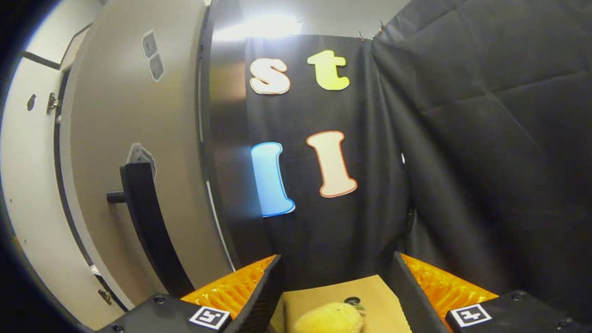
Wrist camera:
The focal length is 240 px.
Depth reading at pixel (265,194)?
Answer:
About 81.6cm from the camera.
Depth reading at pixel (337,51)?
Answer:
About 107.9cm from the camera.
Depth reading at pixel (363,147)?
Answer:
About 100.3cm from the camera.
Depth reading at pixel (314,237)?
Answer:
About 88.3cm from the camera.
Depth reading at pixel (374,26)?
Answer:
About 117.1cm from the camera.
